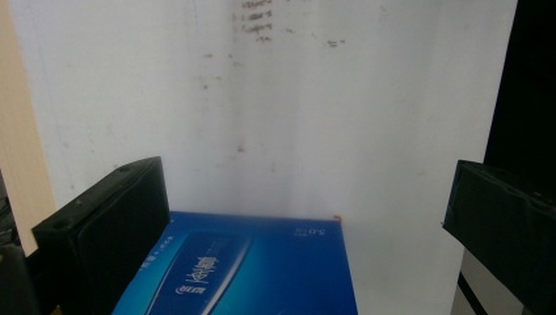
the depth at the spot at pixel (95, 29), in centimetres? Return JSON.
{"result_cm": 29.6}

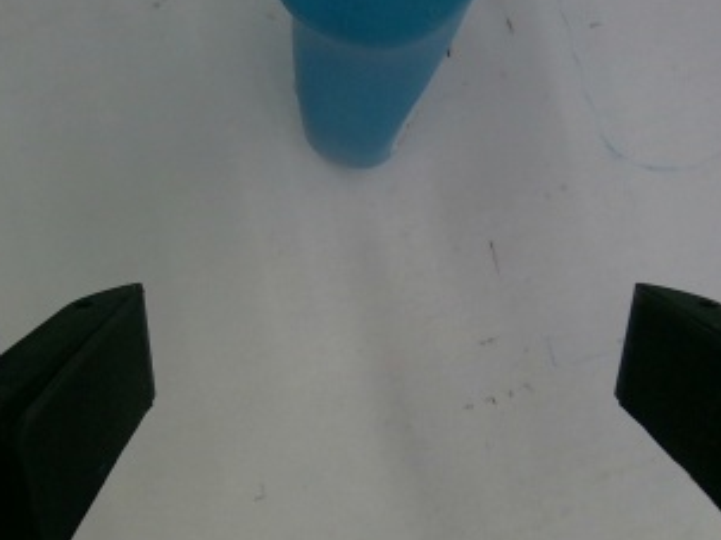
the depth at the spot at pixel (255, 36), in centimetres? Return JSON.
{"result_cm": 23.9}

